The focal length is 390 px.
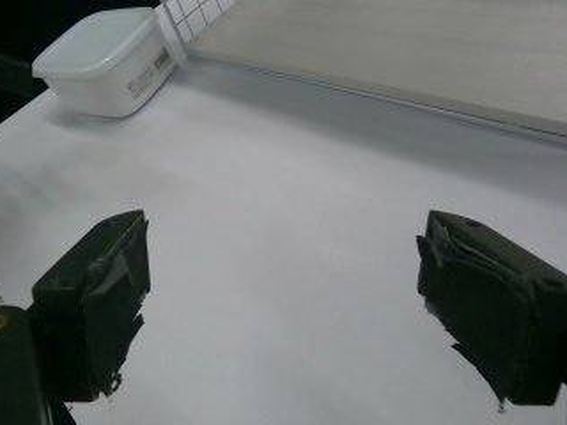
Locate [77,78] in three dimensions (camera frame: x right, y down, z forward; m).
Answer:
(-0.194, -0.126, 0.344)

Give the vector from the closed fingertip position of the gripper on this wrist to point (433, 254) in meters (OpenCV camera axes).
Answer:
(0.036, 0.003, -0.019)

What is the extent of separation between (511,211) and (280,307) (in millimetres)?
138

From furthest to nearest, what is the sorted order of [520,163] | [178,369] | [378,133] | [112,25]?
1. [112,25]
2. [378,133]
3. [520,163]
4. [178,369]

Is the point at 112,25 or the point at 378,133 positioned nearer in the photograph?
the point at 378,133

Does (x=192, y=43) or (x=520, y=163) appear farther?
(x=192, y=43)

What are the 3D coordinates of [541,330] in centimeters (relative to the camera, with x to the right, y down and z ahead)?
(4.3, 2.0, 6.8)

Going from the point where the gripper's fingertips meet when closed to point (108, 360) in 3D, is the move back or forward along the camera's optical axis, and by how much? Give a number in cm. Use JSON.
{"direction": "back", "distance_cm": 4.2}

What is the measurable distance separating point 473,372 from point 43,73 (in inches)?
16.88

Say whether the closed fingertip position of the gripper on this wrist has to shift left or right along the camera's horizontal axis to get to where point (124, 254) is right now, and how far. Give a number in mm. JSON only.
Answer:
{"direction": "left", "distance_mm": 33}

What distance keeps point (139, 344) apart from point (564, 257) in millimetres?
234

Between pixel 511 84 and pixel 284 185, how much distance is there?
16.0cm

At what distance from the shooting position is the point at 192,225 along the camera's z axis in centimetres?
27.4

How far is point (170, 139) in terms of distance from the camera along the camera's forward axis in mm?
345

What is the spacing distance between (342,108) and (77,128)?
282mm

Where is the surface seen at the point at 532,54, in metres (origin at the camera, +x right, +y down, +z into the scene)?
(0.166, -0.106, 0.272)

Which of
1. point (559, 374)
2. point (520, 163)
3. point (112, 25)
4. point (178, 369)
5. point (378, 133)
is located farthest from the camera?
point (112, 25)

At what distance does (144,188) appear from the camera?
0.311 meters

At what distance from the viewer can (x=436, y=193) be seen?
0.791 ft

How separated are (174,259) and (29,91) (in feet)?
0.559

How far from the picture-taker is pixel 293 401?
189 mm

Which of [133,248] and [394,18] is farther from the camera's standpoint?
[394,18]

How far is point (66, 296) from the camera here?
0.061 meters

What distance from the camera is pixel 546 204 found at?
0.721 feet

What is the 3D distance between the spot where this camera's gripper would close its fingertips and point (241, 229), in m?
0.151

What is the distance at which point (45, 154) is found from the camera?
1.244 feet

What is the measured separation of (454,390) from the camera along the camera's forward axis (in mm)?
177
